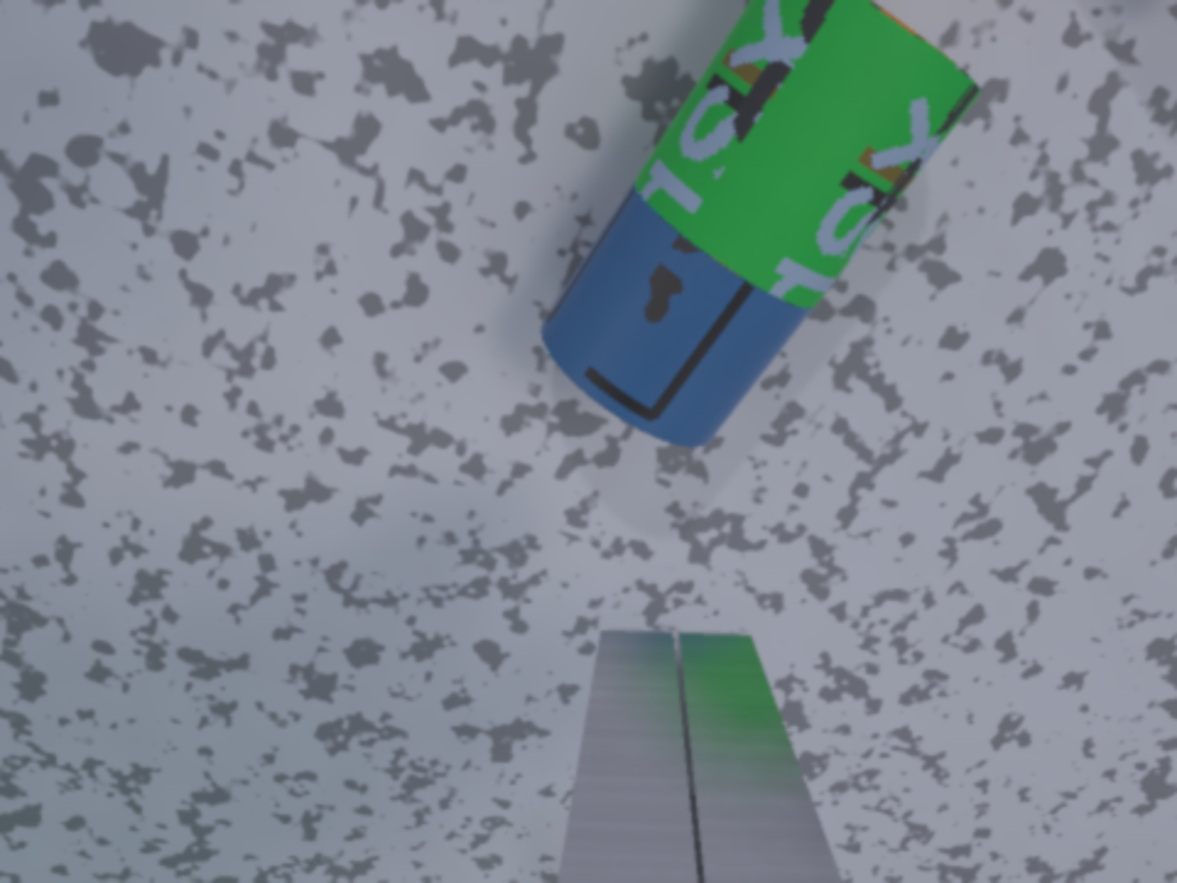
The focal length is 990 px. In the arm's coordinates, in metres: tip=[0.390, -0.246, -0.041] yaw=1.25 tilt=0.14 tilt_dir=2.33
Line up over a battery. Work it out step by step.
Battery: at (751, 209)
Spot straight below the gripper: (625, 407)
Offset right in the picture: about 0.009 m
Offset up in the picture: about 0.037 m
Picture right, in the arm's axes = (cos(yaw), sin(yaw)) = (cos(1.25), sin(1.25)) = (0.315, 0.949)
Picture up, in the arm's axes = (-sin(yaw), cos(yaw)) = (-0.949, 0.315)
Move = offset right * picture right + offset up * picture up = 0.009 * (0.315, 0.949) + 0.037 * (-0.949, 0.315) = (-0.032, 0.020) m
Goal = tip + move = (0.390, -0.246) + (-0.032, 0.020) = (0.358, -0.226) m
Distance to move = sqrt((-0.032)^2 + 0.020^2) = 0.038 m
Lined up before the move (within 0.02 m)? 0.038 >= 0.02, so no
